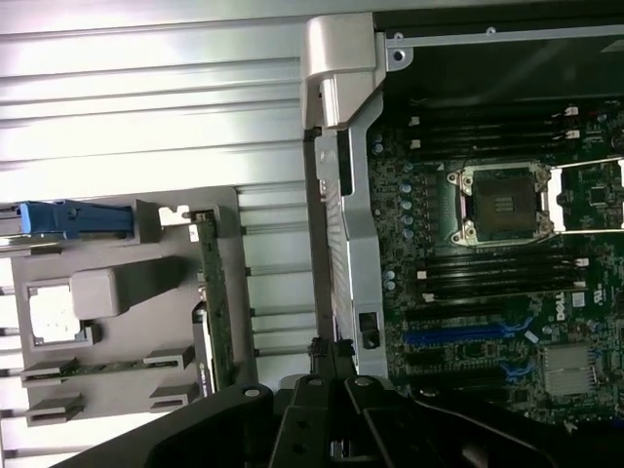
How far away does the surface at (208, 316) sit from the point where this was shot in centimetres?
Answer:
29.3
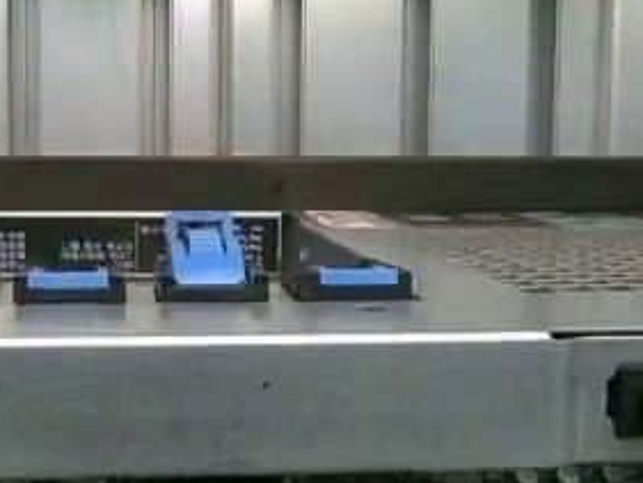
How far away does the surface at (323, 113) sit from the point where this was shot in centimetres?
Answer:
27.9
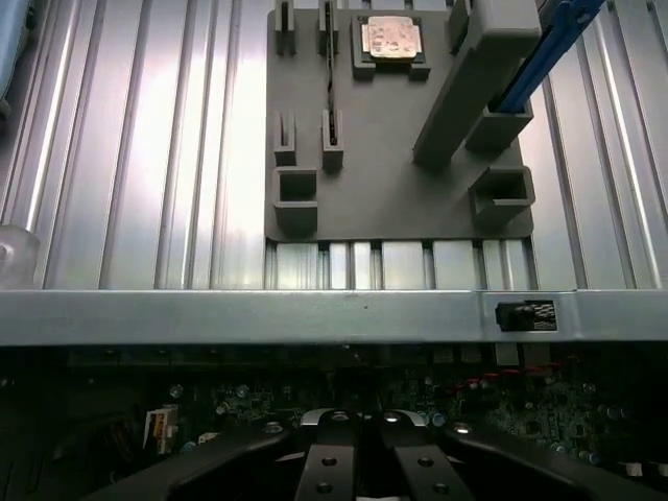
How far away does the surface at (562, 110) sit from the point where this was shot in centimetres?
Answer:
36.3
